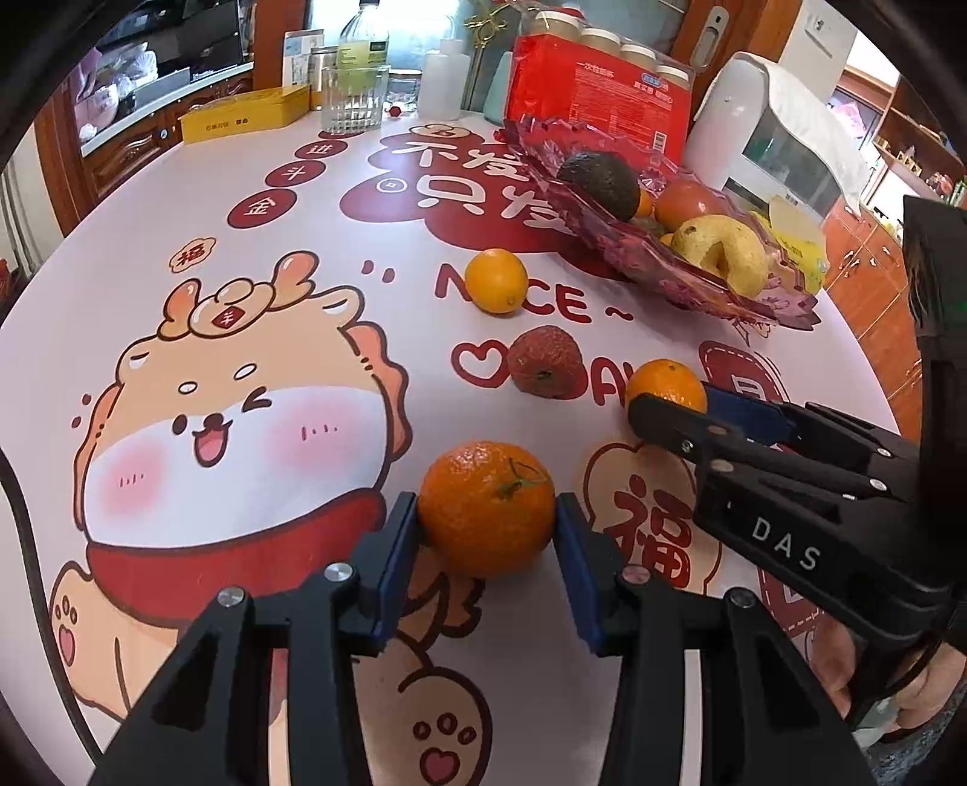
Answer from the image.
Q1. what depth is the mandarin at column 487, row 506 at
No need to be exact.
A1. 99 mm, roughly.

Q2. Compute the depth of the printed tablecloth at column 254, row 200 in camera coordinates. No need to be exact.
A2. Roughly 220 mm from the viewpoint.

Q3. How wide is the mandarin at column 487, row 506, so I know how far to open the claw? No need to be exact.
A3. Looks like 40 mm.

